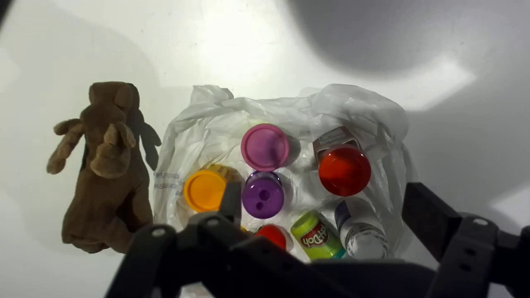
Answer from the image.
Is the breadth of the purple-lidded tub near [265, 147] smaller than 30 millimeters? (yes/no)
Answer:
No.
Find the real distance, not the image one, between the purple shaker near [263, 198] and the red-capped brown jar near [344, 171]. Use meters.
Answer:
0.102
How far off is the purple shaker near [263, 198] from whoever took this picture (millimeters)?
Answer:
321
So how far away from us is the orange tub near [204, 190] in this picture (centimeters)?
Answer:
33.7
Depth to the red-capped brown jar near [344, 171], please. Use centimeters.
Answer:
25.4
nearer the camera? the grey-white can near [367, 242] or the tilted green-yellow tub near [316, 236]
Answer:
grey-white can
